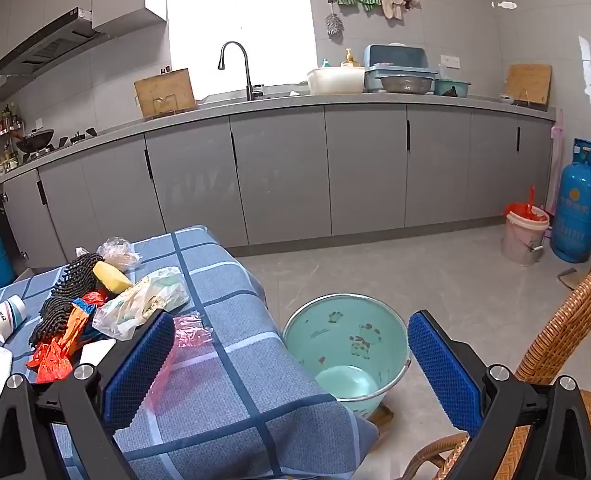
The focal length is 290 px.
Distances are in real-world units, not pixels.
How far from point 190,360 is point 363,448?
0.780ft

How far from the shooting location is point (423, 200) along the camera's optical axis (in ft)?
4.720

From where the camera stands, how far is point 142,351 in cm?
8.4

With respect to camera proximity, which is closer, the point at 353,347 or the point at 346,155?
the point at 353,347

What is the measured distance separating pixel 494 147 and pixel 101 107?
258.7 centimetres

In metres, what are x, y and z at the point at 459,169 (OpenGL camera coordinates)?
(0.903, 0.381, -1.368)

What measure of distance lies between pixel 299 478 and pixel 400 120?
139.6 cm

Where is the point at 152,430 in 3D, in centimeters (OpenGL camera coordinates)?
(-14.7, -20.0, -22.4)

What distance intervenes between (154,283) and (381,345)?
0.438 metres

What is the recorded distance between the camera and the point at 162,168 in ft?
4.144

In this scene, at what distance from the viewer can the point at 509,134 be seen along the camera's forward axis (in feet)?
4.206

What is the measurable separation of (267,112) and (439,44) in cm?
146.8

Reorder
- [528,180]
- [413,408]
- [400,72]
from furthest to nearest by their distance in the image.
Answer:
[528,180] → [400,72] → [413,408]

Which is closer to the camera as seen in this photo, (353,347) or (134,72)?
(353,347)

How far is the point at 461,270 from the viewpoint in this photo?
4.045ft

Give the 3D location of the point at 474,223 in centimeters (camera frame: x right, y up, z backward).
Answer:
(111.7, 9.6, -154.6)

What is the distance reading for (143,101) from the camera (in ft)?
4.709

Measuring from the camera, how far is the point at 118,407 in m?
0.061

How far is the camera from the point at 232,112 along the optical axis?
3.839 ft

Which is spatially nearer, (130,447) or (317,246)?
(130,447)

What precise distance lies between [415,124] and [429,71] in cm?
39.6

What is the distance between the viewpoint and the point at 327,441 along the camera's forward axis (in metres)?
0.261

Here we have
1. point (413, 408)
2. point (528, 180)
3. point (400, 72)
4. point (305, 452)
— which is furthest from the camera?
point (528, 180)
